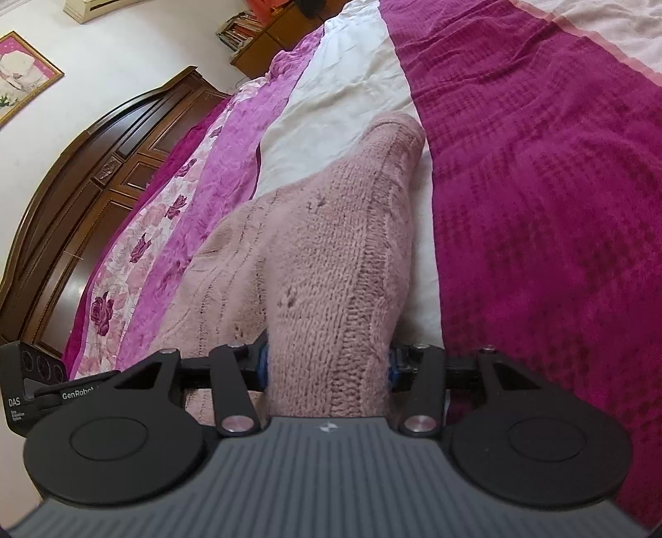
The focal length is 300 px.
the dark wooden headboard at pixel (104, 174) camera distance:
112.3 centimetres.
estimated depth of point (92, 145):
109.4 centimetres.
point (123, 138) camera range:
124.0 centimetres.
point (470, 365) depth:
8.4 centimetres.
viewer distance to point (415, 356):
9.8 centimetres.
